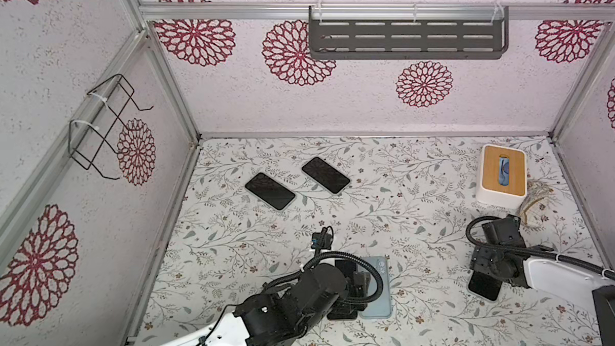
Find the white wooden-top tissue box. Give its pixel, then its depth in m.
(504, 170), 1.109 m
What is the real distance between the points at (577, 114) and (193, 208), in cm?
117.0
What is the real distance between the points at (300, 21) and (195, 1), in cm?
25.6
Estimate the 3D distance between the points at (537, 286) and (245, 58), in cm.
90.2
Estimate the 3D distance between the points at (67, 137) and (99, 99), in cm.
11.1
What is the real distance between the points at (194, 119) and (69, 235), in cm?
56.6
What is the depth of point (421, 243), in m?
0.997
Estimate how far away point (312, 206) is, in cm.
106.5
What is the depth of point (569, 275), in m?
0.566
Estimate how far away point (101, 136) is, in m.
0.772
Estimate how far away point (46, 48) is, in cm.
68.3
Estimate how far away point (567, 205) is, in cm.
107.9
